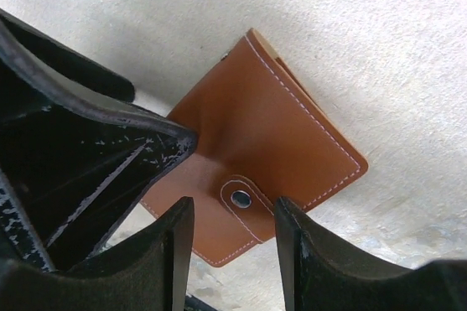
Is the arm lined up on the brown leather card holder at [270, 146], give or take 50 mm? Answer yes or no.
yes
How far does the camera sit from the brown leather card holder? Report lengths in mm.
143 mm
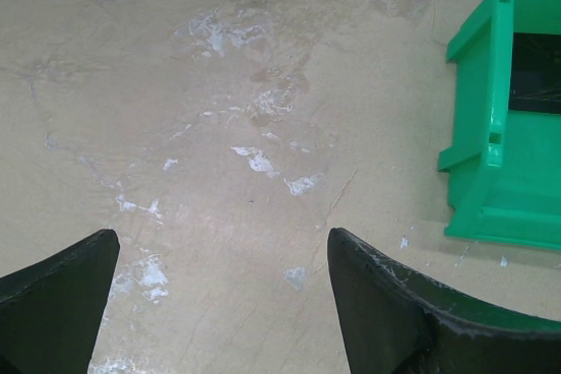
How far does the camera sit from the green bin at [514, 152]? Report lengths in mm.
296 mm
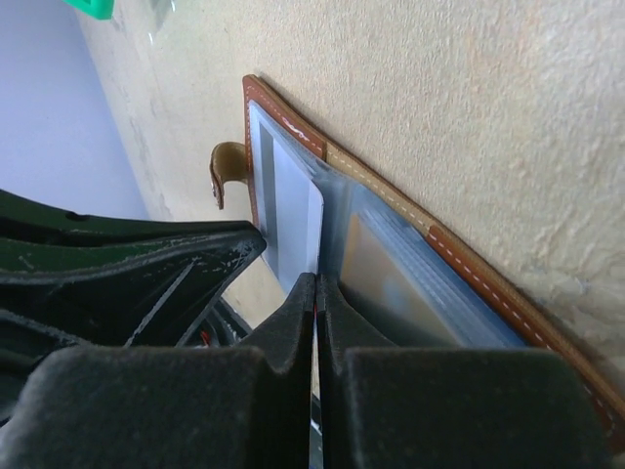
How far does the camera sit from the card holder at [232, 160]? Report lengths in mm.
180 mm
